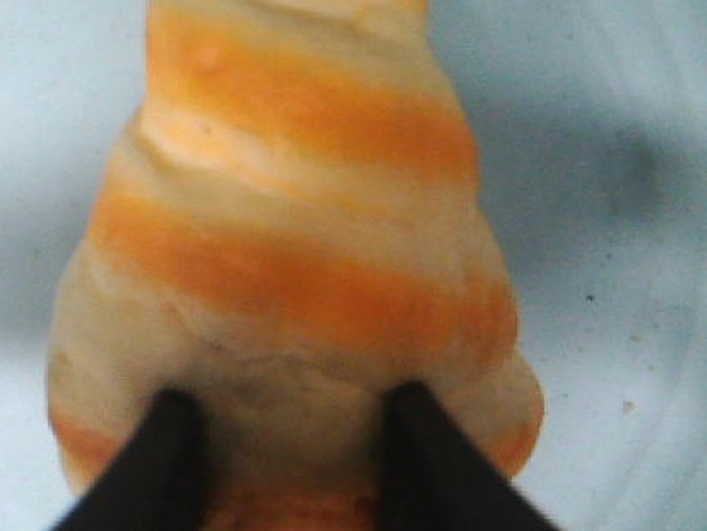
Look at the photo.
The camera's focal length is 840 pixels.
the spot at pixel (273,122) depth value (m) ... 0.108
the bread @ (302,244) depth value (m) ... 0.109
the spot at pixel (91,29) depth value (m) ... 0.132
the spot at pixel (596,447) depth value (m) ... 0.187
